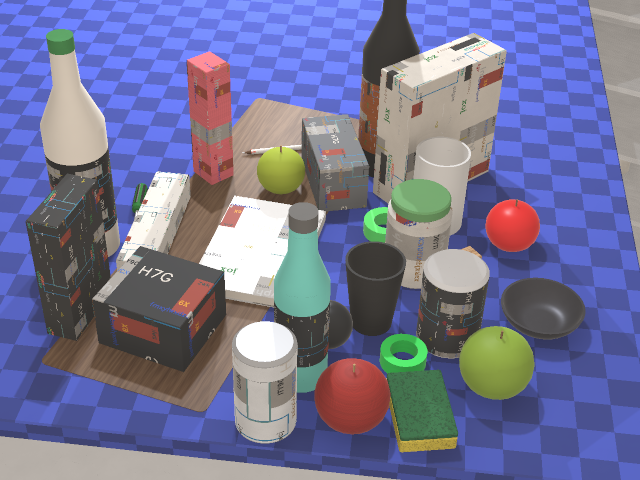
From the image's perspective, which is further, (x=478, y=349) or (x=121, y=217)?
(x=121, y=217)

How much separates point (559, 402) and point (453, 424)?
0.141 meters

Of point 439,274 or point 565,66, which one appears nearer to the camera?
point 439,274

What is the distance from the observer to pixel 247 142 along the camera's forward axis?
1.543m

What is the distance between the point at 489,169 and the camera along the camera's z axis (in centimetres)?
150.4

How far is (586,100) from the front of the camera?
5.453 feet

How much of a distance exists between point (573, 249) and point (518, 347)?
294 millimetres

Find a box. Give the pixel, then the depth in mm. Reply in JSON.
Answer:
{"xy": [437, 107], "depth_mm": 1343}

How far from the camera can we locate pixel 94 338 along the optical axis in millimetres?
1213

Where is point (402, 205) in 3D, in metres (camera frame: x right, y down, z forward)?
(0.098, -0.041, 1.230)

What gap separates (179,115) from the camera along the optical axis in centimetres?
159.9

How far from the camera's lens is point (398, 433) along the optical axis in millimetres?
1090

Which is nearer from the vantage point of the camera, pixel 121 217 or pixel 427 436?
pixel 427 436

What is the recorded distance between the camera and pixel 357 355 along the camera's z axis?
1202 millimetres

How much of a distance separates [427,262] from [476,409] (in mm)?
171

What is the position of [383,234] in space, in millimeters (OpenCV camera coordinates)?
(83, -7, 1351)

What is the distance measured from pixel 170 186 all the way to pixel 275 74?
0.396 meters

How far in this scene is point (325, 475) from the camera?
223.1 cm
